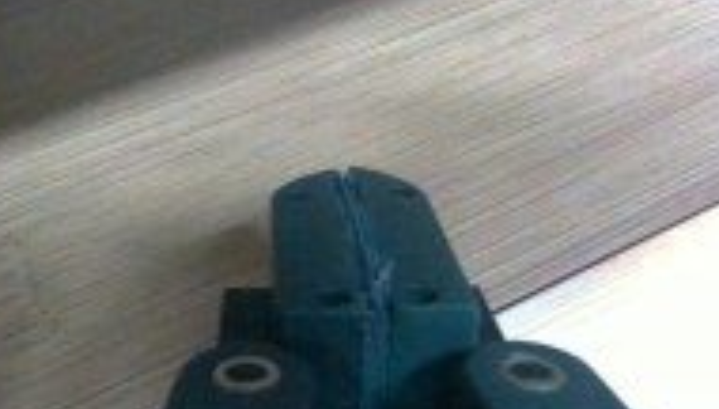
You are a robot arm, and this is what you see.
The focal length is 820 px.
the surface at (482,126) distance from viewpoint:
13.5 cm
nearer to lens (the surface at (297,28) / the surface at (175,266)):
The surface at (175,266)
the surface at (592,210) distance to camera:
12.9 cm
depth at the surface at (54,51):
13.5 cm
